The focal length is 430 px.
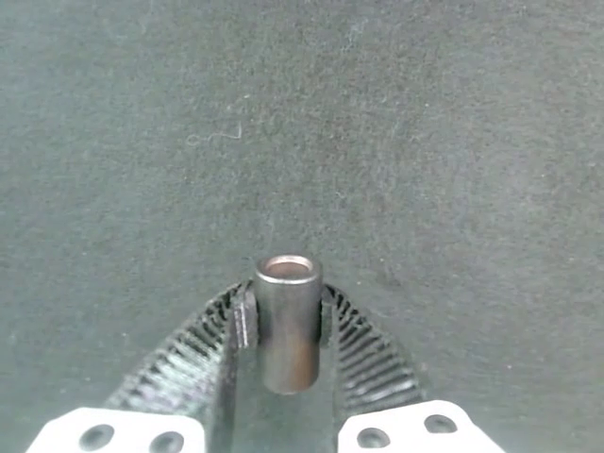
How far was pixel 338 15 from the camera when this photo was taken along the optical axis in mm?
167

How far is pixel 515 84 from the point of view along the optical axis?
15.9 centimetres

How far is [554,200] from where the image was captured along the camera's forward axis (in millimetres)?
153

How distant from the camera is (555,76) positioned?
15.8cm

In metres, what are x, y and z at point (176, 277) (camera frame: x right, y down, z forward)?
(-0.046, 0.022, 0.162)

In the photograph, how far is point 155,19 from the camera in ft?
0.569

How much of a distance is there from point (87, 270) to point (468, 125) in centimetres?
15.4

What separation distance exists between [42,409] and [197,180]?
10.4 cm

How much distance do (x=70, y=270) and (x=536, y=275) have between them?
0.566 ft

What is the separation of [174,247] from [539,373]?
138 millimetres

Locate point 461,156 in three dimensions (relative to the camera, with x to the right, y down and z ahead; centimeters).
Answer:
(6.0, -2.3, 15.8)

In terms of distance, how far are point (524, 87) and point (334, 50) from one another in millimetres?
72

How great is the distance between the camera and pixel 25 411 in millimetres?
162

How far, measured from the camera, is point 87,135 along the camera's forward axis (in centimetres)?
17.1

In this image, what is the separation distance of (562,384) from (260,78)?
0.507ft

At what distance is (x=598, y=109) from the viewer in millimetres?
155

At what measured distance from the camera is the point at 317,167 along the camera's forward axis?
162 mm

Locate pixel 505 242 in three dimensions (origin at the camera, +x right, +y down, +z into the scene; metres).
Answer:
(0.074, 0.008, 0.154)
